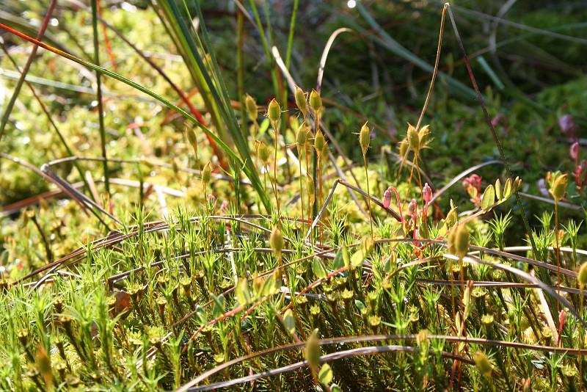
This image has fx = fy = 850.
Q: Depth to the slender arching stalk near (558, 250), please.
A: 0.186 meters
